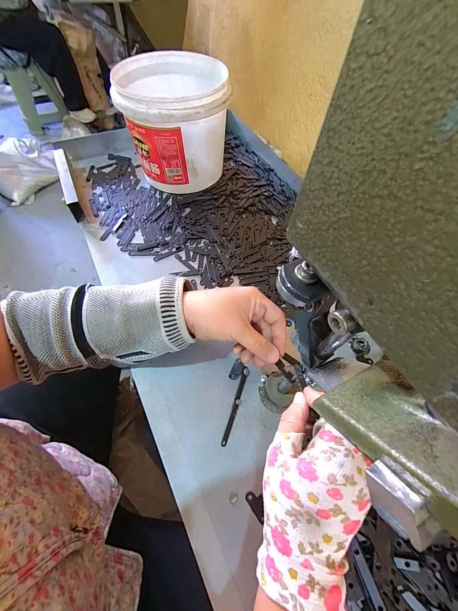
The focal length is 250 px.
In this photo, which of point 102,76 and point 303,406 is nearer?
point 303,406

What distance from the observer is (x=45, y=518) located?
21.5 cm

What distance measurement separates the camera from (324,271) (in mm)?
100

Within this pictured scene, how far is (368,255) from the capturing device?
0.079 meters

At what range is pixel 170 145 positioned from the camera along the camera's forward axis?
405 mm

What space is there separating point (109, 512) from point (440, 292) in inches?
16.97

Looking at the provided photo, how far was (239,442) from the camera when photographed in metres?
0.279

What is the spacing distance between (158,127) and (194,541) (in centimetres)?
51.8

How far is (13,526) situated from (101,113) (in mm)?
2397

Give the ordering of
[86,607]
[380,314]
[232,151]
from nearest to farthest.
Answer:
1. [380,314]
2. [86,607]
3. [232,151]

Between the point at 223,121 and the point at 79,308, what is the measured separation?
0.363 m

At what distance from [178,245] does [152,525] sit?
18.22 inches

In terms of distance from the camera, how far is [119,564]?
29.7 centimetres

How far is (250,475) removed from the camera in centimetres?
26.3

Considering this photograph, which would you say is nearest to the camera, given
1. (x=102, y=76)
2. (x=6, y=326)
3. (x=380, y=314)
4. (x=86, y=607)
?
(x=380, y=314)

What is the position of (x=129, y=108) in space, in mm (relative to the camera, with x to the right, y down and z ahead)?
(-146, -289, 370)

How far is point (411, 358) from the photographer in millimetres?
79

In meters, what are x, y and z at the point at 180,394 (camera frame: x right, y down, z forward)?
(-0.058, 0.107, 0.302)

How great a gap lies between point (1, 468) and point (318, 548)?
9.96 inches

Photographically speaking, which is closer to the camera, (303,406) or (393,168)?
(393,168)

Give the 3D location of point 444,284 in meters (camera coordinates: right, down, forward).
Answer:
(0.053, -0.005, 0.062)

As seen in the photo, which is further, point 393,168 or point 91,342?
point 91,342

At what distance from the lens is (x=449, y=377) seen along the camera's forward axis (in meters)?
0.070
